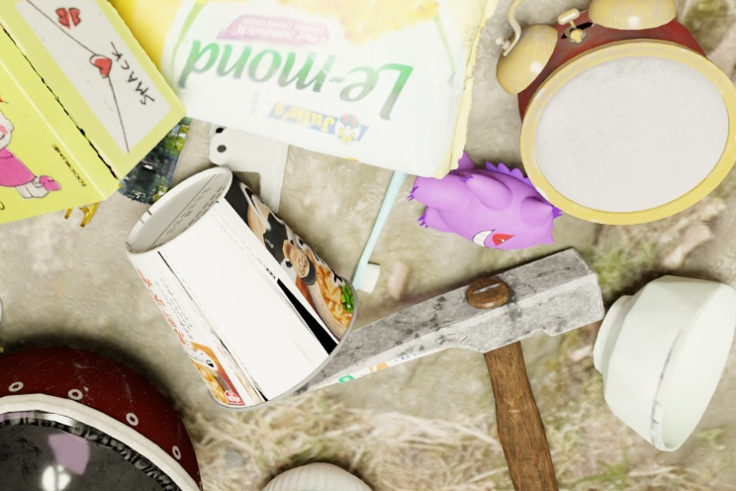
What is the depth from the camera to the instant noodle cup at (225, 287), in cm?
60.5
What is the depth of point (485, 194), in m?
0.56
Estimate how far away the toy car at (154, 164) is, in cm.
62.7
